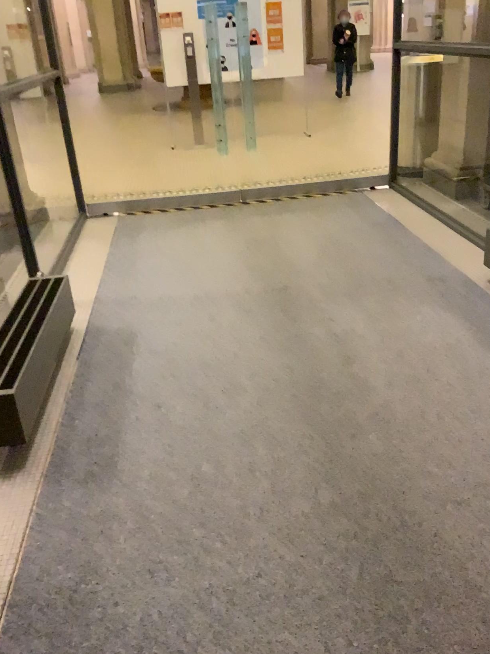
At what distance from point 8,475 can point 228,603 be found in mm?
1002

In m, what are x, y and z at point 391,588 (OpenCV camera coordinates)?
(0.38, 0.68, 1.64)

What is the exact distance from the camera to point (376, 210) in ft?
16.0

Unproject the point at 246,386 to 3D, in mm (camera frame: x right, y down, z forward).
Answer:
(5, 249, 2652)

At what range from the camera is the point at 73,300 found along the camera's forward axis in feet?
12.0

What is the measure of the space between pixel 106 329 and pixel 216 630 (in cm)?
197

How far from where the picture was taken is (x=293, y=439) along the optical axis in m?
2.28

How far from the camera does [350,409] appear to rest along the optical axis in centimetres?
243

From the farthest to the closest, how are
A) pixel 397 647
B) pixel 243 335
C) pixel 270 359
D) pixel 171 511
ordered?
pixel 243 335 → pixel 270 359 → pixel 171 511 → pixel 397 647

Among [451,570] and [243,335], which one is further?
[243,335]

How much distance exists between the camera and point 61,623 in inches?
64.2

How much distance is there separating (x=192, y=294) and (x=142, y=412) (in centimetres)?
125

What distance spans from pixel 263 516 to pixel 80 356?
4.71 ft

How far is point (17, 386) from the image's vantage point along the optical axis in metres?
2.32

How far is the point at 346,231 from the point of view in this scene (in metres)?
4.47

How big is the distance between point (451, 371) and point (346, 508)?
37.6 inches

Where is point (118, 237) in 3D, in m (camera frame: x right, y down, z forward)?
(-0.95, -0.67, 4.75)

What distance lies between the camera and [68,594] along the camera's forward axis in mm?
1716

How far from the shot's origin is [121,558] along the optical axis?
182 centimetres

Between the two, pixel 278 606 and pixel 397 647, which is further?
pixel 278 606

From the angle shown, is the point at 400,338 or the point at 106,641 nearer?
the point at 106,641

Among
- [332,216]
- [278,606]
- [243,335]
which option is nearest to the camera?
[278,606]

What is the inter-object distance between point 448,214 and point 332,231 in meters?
0.89
